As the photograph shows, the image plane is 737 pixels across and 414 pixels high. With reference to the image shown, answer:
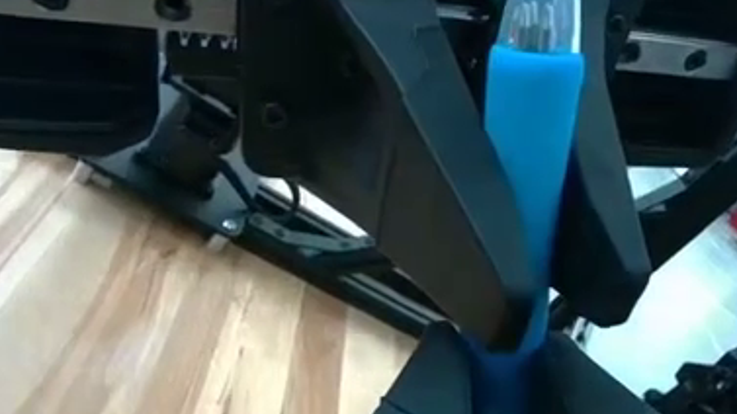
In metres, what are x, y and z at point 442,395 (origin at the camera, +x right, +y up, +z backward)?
(0.009, -0.023, -0.076)

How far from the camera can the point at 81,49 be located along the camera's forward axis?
5.62 inches

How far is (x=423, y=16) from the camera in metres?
0.10

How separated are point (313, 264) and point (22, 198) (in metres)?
0.22

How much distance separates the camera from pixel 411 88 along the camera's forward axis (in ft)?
0.31

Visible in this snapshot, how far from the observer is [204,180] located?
52.6cm

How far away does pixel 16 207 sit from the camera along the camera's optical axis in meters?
0.45

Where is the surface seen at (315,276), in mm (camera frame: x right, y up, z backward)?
(-44, -61, -564)

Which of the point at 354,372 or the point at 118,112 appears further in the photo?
the point at 354,372

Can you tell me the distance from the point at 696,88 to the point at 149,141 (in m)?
0.43

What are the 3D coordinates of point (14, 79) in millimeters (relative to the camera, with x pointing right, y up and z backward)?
(-70, 25, -140)

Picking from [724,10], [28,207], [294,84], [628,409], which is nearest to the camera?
[628,409]

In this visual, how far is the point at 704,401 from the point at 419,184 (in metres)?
0.72

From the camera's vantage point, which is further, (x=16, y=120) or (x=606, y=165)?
(x=16, y=120)

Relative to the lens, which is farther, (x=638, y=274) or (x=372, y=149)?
(x=372, y=149)

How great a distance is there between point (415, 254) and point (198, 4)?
0.07 metres

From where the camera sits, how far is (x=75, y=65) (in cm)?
14.4

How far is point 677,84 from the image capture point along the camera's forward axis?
0.17 metres

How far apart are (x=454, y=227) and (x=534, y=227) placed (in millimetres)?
12

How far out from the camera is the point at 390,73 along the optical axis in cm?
9.6

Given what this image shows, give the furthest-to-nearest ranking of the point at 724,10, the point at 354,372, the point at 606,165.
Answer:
the point at 354,372, the point at 724,10, the point at 606,165

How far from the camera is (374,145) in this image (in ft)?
0.35

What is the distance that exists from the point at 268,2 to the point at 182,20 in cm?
2.4
